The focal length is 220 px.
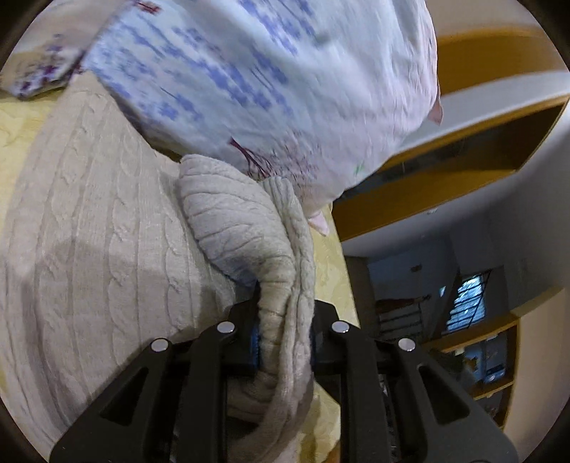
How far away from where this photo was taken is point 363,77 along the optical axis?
152 millimetres

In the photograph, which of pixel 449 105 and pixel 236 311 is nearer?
pixel 236 311

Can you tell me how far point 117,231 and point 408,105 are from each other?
1.017ft

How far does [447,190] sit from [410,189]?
0.926 feet

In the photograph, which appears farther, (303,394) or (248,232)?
(248,232)

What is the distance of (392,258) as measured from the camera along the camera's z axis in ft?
11.778

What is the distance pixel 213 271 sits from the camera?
11.0cm

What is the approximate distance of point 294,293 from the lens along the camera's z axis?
0.296 feet

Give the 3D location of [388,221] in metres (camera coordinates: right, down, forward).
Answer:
(0.728, -0.076, 1.398)

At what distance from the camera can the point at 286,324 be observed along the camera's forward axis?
8.0 centimetres

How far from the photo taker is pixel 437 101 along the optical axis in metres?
0.288

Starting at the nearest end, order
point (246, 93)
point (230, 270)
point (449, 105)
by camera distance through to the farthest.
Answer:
point (230, 270), point (246, 93), point (449, 105)

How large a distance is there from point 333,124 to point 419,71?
0.151 metres

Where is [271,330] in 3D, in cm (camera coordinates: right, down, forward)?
(-0.5, 3.9, 8.0)

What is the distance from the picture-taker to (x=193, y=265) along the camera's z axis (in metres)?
0.102

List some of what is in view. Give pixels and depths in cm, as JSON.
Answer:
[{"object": "sweater", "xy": [271, 249], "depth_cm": 10.0}]

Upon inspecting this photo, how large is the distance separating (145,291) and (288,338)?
0.062 metres

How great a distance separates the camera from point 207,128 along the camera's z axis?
0.146 metres
